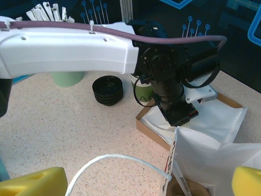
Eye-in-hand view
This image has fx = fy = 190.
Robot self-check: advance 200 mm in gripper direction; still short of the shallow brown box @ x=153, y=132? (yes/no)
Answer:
yes
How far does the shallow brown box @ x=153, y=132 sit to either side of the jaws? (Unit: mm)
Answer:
right: 14 mm
